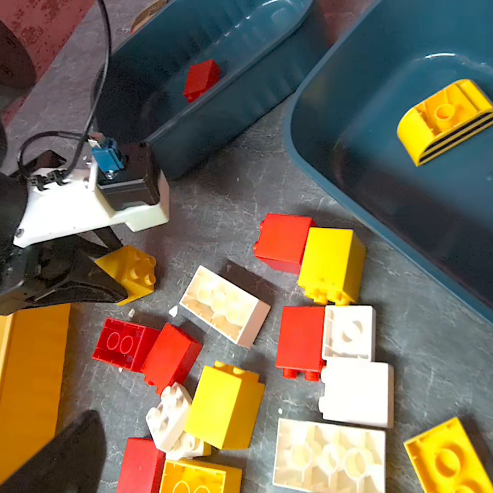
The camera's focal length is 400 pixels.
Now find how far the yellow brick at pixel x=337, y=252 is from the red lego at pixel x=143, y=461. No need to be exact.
191mm.
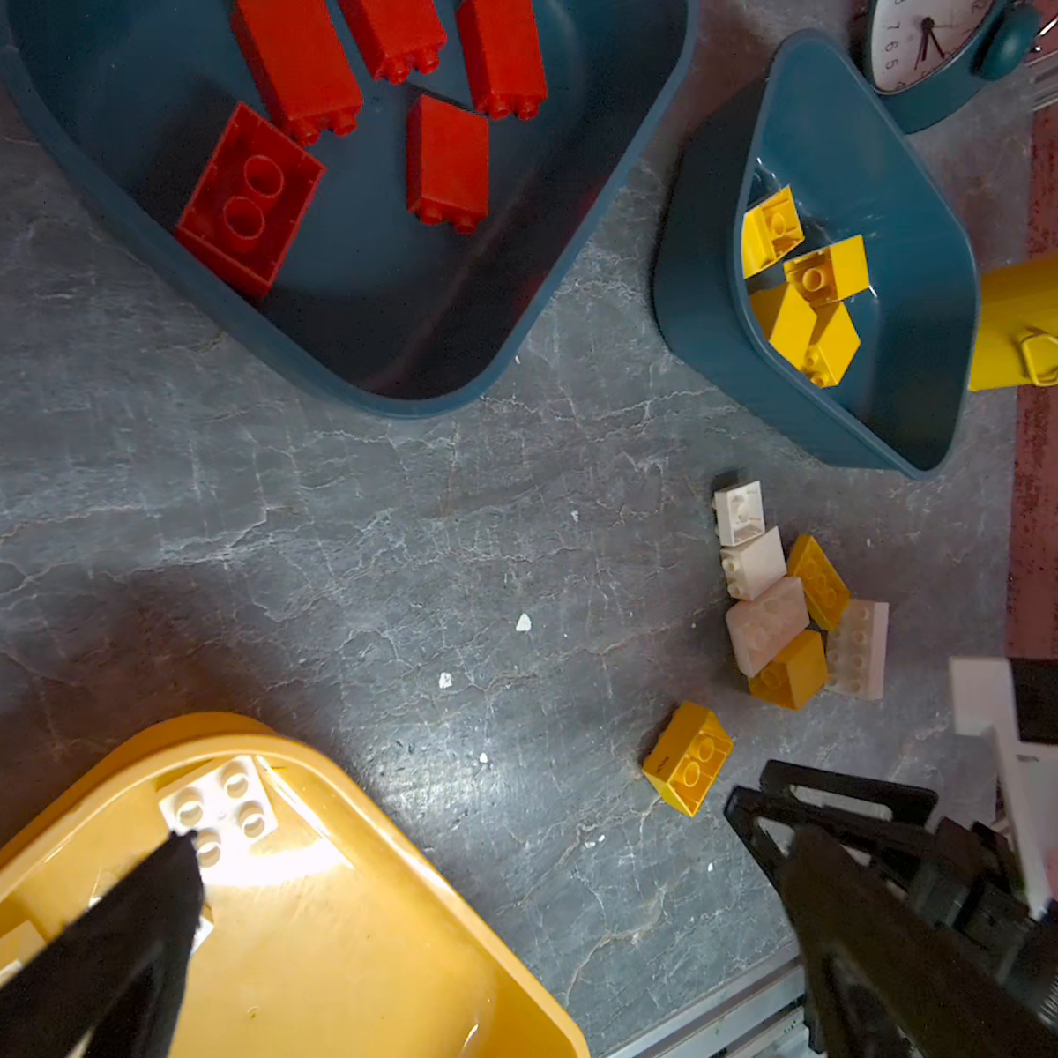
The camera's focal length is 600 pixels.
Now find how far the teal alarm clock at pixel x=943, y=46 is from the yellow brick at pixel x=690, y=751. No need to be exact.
450mm.
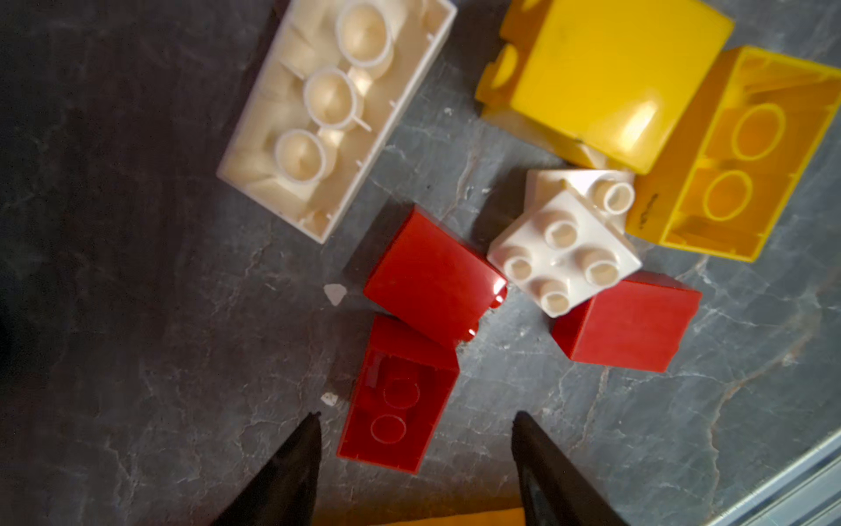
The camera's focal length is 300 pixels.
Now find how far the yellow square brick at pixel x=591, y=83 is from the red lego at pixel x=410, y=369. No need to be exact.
93mm.
